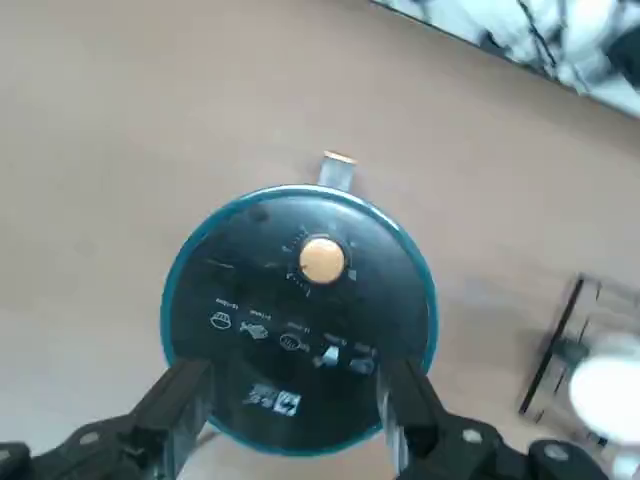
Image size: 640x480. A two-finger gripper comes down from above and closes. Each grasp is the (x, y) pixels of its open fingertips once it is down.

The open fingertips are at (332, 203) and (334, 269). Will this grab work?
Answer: No

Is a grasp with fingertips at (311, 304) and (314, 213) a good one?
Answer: Yes

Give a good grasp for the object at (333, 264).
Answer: [[285, 265], [359, 253]]

